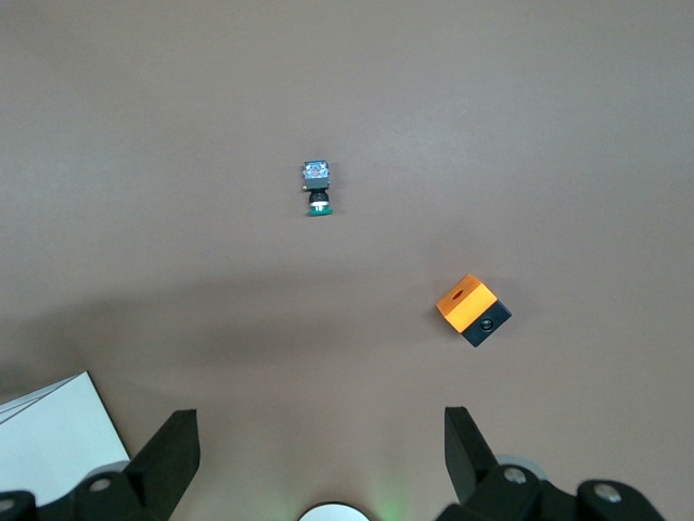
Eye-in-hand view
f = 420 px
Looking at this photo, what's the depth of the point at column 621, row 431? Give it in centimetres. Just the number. 69.5
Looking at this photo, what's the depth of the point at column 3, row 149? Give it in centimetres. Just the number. 64.7
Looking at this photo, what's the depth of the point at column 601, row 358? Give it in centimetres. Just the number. 67.6
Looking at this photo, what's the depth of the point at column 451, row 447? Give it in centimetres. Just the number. 14.8
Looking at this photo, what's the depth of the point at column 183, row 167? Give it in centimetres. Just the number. 64.6
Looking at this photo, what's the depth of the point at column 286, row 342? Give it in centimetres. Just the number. 68.6
